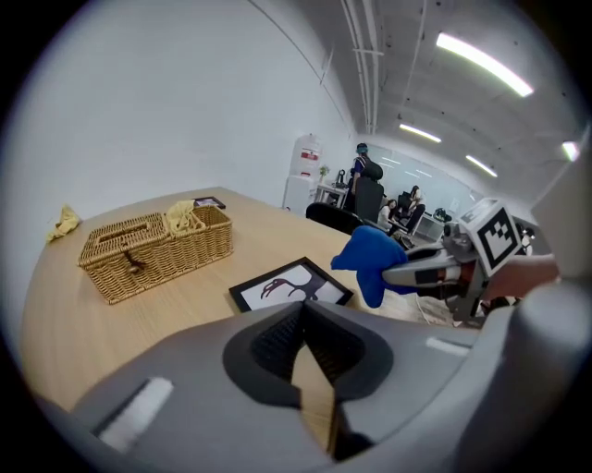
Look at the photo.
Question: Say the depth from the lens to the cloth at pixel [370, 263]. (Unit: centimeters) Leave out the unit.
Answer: 18.8

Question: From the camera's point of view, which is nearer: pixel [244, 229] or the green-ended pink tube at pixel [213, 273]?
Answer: no green-ended pink tube visible

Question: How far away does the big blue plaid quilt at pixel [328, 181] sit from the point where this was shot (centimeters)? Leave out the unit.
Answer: big blue plaid quilt not found

